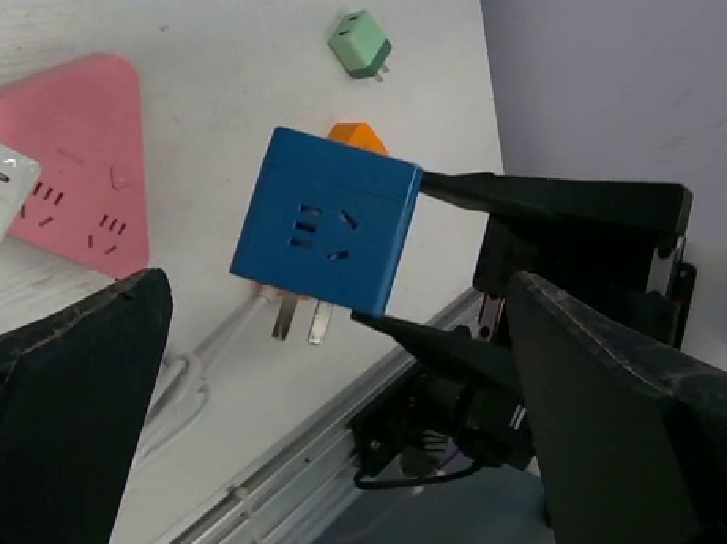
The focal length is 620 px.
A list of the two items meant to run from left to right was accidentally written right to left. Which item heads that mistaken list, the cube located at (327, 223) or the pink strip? The cube.
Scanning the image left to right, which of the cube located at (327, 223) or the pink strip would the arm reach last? The cube.
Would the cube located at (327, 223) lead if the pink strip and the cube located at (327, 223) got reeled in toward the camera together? Yes.
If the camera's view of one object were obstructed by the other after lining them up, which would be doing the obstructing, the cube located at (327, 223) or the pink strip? The cube.
